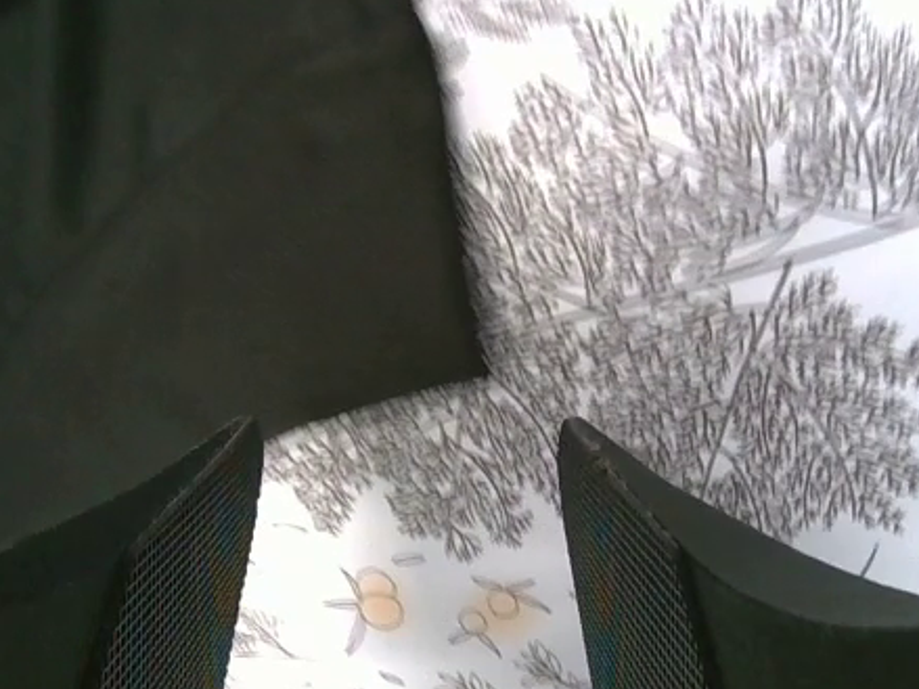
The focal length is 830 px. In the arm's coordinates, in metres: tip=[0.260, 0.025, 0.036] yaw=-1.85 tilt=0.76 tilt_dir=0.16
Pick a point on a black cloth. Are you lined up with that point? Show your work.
Black cloth: at (101, 176)
Where the gripper would land if lowered vertically: (455, 401)
Error right in the image ≈ -0.086 m
Error up in the image ≈ 0.045 m
Image right, in the arm's axes = (cos(yaw), sin(yaw)) = (cos(-1.85), sin(-1.85)) = (-0.276, -0.961)
Image up, in the arm's axes = (-sin(yaw), cos(yaw)) = (0.961, -0.276)
Move = error right × image right + error up × image up = -0.086 × (-0.276, -0.961) + 0.045 × (0.961, -0.276) = (0.067, 0.070) m
Target = tip + move = (0.260, 0.025) + (0.067, 0.070) = (0.327, 0.095) m
Distance to move = √(0.067² + 0.070²) = 0.097 m
Lined up (within 0.02 m)? 0.097 ≥ 0.02, so no
